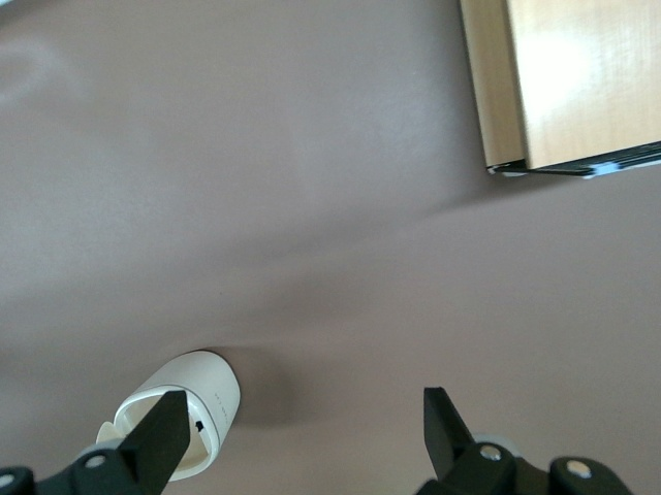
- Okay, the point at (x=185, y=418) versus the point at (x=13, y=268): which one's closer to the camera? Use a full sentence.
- Checking the point at (x=185, y=418) against the point at (x=13, y=268), the one with less depth is the point at (x=185, y=418).
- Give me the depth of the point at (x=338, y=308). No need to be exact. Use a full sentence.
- Along the camera's viewing axis, the point at (x=338, y=308) is 60 cm out.
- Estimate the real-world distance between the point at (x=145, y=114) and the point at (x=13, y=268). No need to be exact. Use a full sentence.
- Measured in 3D, the distance from the point at (x=145, y=114) to the point at (x=13, y=268) is 33 cm.
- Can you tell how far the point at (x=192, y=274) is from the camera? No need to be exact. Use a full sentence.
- Measured from the camera, the point at (x=192, y=274) is 61 cm away.
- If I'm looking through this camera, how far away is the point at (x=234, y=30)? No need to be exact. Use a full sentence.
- The depth at the point at (x=234, y=30) is 53 cm.
